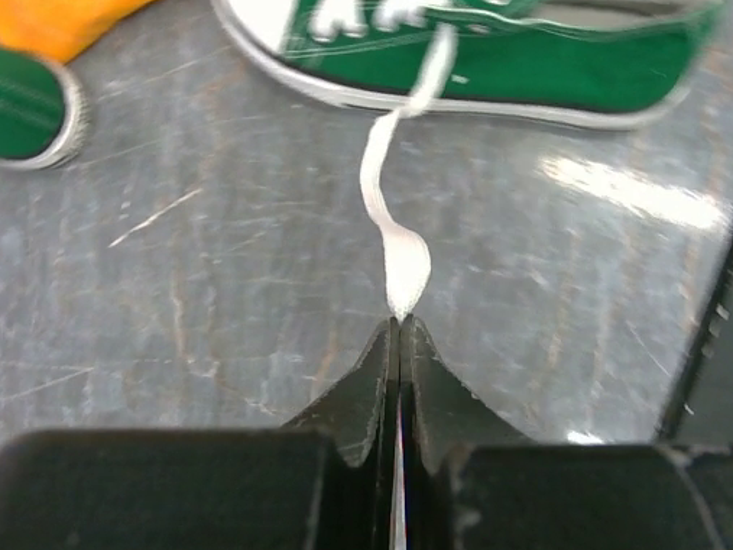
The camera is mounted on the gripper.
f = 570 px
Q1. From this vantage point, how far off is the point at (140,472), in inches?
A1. 1.3 inches

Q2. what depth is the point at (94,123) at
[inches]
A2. 14.3 inches

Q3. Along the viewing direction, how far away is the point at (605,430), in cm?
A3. 29.6 centimetres

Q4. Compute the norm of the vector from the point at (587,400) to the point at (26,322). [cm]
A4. 34.0 centimetres

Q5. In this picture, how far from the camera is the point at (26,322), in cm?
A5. 36.8 centimetres

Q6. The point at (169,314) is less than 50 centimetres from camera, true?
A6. yep

